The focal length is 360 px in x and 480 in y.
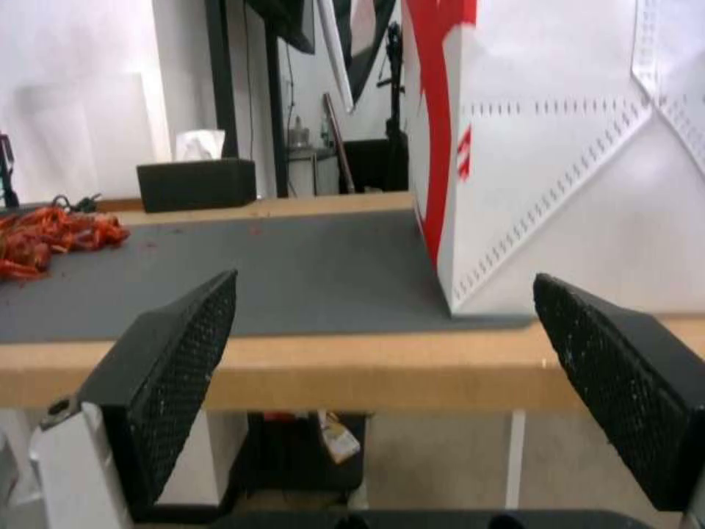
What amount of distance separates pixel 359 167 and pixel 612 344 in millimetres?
2628

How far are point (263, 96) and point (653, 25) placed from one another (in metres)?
1.386

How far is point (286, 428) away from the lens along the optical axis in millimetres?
1299

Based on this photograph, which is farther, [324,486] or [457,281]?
[324,486]

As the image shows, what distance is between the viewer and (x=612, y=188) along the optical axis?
19.8 centimetres

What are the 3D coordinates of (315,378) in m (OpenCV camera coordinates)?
(-0.021, 0.045, 0.198)

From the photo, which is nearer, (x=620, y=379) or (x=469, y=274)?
(x=620, y=379)

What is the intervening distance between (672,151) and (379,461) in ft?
3.981

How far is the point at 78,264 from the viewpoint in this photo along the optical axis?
41.0 cm

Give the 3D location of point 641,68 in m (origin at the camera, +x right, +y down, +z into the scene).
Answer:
(0.151, -0.079, 0.184)

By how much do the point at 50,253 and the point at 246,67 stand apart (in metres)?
0.923

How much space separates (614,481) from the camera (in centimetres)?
112.7

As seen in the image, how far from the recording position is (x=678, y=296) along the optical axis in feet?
0.676

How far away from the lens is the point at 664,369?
7.5 centimetres

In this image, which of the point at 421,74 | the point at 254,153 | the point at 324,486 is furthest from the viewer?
the point at 254,153

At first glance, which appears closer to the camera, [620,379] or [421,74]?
[620,379]

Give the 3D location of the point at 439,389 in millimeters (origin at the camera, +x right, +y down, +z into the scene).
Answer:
(47, 49, 192)

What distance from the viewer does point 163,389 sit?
77 millimetres

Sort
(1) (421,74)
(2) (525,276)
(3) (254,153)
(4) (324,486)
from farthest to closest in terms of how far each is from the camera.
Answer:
(3) (254,153)
(4) (324,486)
(1) (421,74)
(2) (525,276)

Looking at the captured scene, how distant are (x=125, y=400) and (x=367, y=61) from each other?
1.448 metres

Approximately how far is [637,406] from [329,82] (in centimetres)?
284.5

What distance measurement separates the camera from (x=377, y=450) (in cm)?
131.3

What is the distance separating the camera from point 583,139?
195mm
